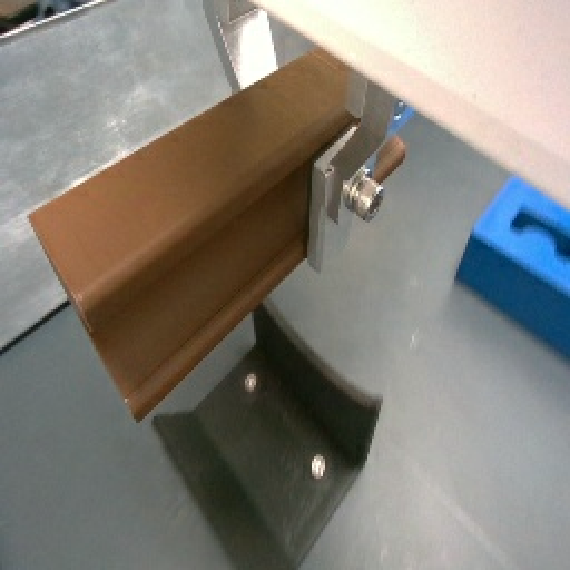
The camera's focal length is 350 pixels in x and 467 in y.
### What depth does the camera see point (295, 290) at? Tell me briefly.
It's 35.5 cm away.

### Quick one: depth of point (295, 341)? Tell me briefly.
Depth: 25.5 cm.

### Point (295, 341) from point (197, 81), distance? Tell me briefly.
I'd say 31.1 cm.

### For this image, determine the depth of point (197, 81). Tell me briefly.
Approximately 43.7 cm.

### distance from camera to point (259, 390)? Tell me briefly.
That's 29.2 cm.

